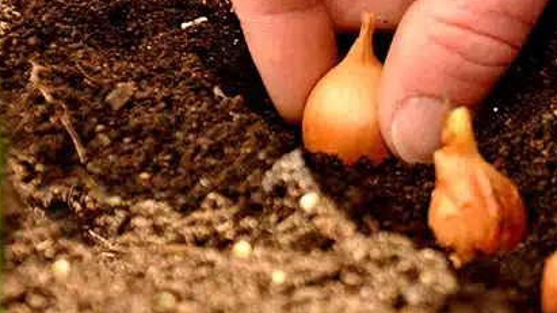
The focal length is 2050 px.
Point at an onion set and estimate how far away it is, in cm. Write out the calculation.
Pixel: (472, 197)
Endpoints: (449, 114), (488, 254)
Size in pixels = √((488 - 449)² + (254 - 114)²) = 145 px
Physical size ≈ 3.3 cm
Distance from the camera = focal length · physical size / size in pixels = 2050 · 3.3 / 145 = 46.7 cm
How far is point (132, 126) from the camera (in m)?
0.516
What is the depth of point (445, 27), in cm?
49.7
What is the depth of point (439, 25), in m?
0.497
